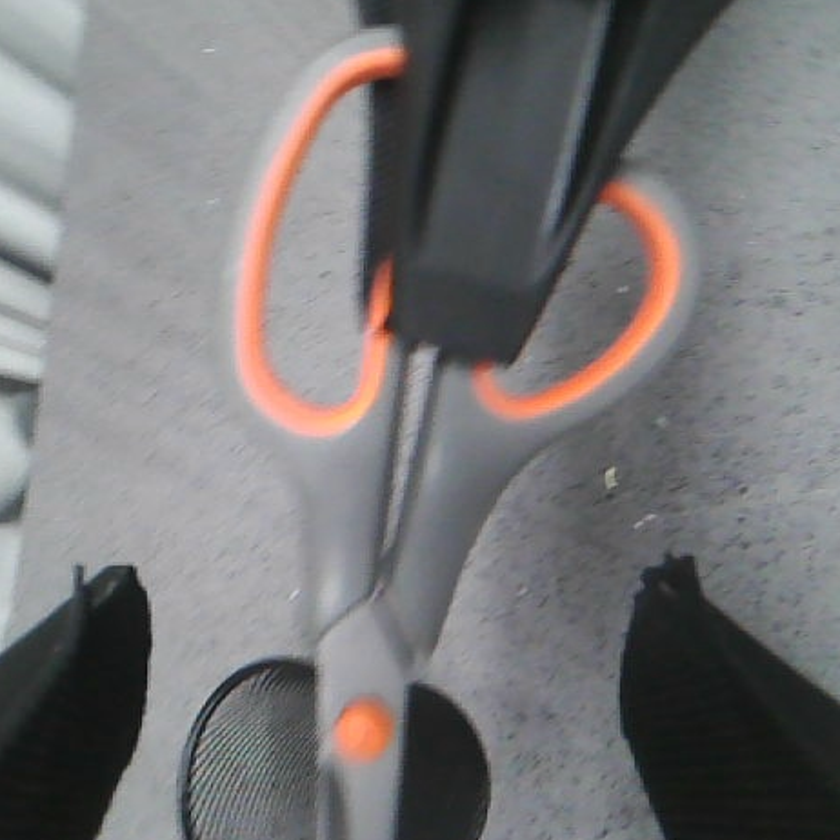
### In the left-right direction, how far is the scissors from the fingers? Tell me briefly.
Should be 0.1cm left.

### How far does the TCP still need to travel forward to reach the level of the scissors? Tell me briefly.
Close to 3.6cm.

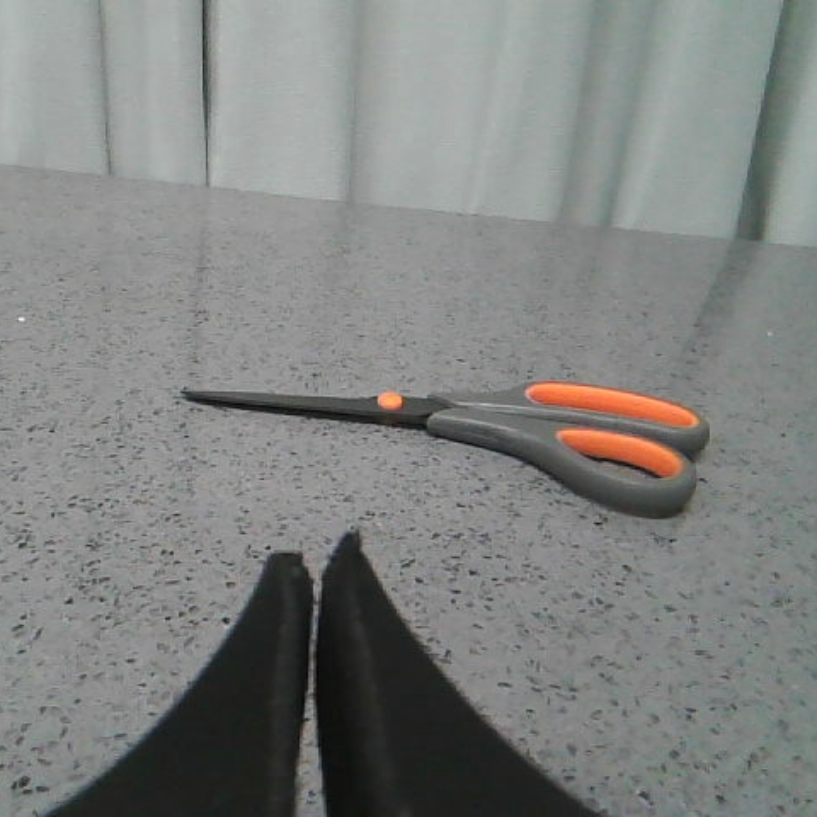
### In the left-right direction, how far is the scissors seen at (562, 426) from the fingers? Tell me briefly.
Should be 9.4cm right.

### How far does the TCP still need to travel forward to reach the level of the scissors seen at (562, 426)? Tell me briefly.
Close to 19.1cm.

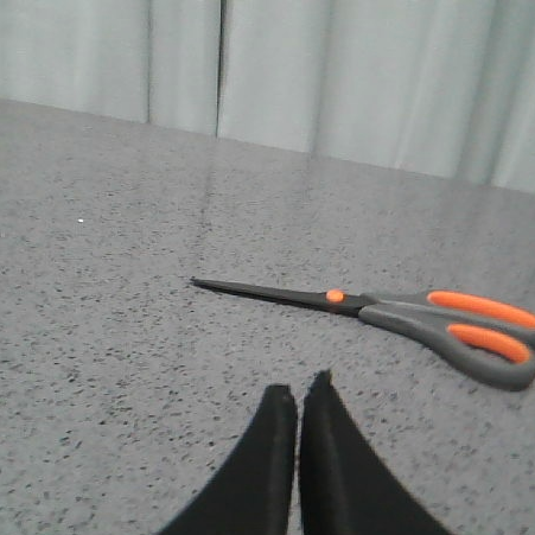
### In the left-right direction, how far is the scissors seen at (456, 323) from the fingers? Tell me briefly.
Should be 8.7cm right.

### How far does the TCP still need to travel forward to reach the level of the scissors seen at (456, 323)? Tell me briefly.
Close to 19.0cm.

